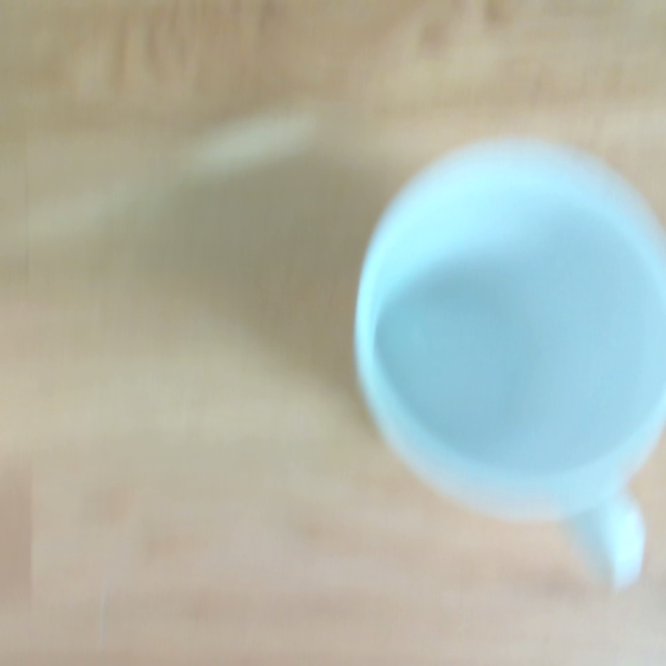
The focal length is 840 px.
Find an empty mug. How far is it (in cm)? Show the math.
Position in the image: (514, 333)
Edge pixels: (484, 510), (552, 148)
Span in the image = √((552 − 484)² + (510 − 148)²) = 368 px
True span ≈ 13.8 cm
Depth = focal length × true span / span in the image = 840 × 13.8 / 368 = 31.5 cm
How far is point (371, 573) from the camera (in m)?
0.297
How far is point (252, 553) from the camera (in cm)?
29.7
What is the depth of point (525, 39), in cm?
32.9
